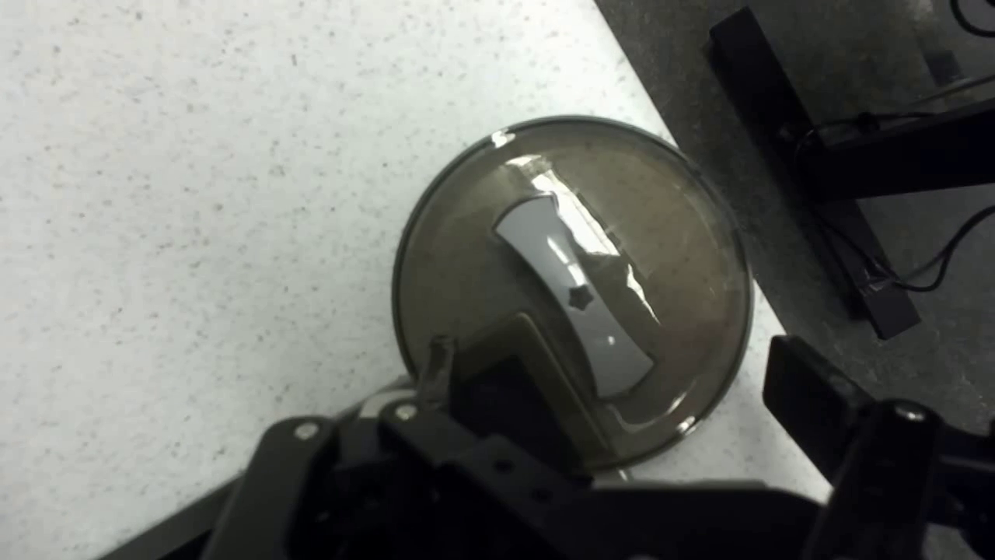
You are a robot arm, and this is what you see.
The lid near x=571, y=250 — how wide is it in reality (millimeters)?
About 111 mm, judging by the image.
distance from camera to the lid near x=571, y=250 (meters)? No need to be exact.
Around 0.17 m.
